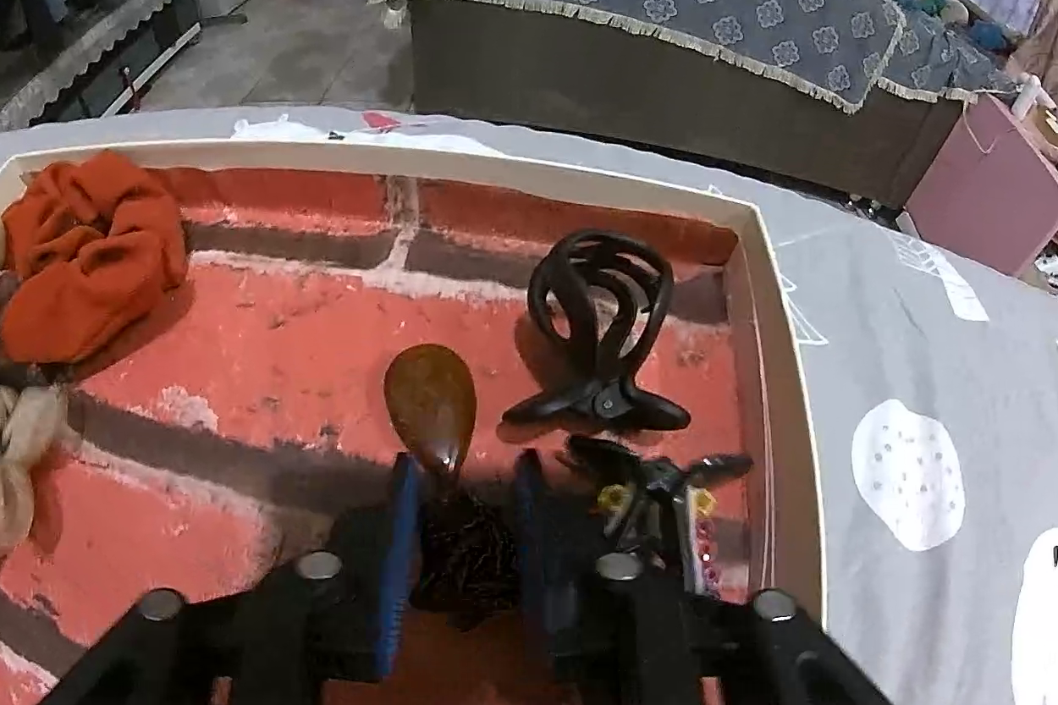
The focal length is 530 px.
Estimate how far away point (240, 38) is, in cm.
192.2
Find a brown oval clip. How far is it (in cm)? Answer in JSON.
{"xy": [432, 407], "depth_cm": 13.8}
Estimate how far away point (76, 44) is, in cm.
120.8
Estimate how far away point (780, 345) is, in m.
0.127
